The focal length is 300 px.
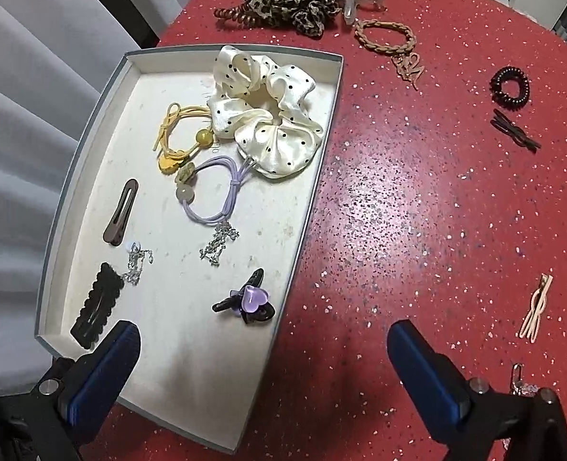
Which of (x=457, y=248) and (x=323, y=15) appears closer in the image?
(x=457, y=248)

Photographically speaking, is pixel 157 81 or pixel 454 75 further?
pixel 157 81

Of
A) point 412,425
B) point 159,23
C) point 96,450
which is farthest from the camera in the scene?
point 159,23

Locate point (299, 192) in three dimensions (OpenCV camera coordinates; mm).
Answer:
(11, -26, 204)

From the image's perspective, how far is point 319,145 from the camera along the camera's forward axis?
0.20 meters

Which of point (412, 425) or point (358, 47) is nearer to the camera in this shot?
point (412, 425)

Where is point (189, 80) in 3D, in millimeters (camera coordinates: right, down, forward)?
(-84, -139, 236)

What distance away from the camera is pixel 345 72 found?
0.22 meters

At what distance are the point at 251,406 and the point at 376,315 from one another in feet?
0.33

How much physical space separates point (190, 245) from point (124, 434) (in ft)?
0.62

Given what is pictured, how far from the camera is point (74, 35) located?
0.27m

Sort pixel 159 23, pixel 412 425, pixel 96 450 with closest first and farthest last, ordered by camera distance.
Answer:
1. pixel 412 425
2. pixel 96 450
3. pixel 159 23

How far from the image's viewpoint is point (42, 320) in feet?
0.63

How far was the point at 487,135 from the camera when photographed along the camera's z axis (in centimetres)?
19.6

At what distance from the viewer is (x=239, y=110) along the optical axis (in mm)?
195

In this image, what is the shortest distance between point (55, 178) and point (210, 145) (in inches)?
12.34

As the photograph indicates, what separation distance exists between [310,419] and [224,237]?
14.5 cm

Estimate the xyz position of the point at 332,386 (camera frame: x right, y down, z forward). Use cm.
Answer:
(3.6, 10.6, 18.1)

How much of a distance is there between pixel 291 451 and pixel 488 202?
24.1 centimetres

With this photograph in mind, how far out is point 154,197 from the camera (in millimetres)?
218

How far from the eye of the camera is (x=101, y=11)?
28.1cm

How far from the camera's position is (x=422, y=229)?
192mm

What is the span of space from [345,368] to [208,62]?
0.27m
